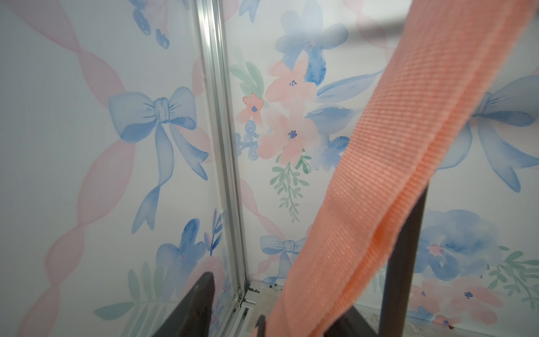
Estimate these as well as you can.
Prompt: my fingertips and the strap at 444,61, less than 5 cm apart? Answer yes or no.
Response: no

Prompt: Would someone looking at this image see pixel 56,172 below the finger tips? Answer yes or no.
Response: no

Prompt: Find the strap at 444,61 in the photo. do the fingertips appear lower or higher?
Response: lower

